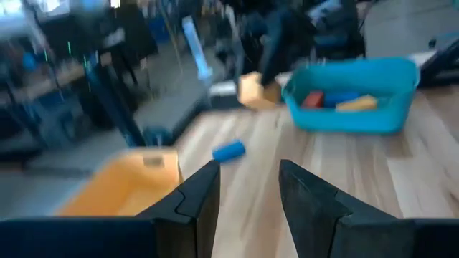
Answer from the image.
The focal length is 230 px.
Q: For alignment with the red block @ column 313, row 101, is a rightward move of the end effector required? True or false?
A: True.
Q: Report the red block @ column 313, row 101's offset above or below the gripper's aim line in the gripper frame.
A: 1.8in down.
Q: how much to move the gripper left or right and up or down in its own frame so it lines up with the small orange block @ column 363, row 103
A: 8.7in right, 1.5in down.
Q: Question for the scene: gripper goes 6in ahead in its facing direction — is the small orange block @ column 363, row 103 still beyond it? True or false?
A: True.
